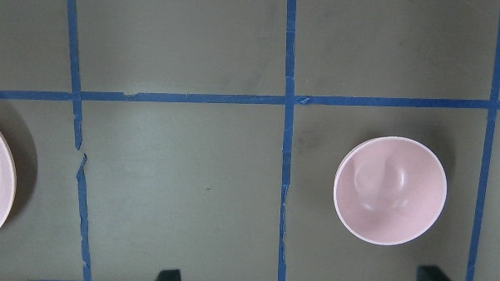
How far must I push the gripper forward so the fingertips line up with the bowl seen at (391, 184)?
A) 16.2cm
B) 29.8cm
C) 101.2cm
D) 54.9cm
B
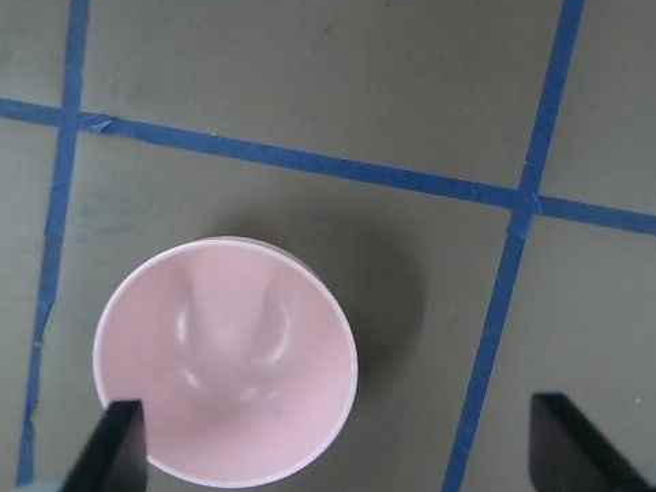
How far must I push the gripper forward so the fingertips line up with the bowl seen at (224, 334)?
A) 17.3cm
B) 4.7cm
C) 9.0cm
A
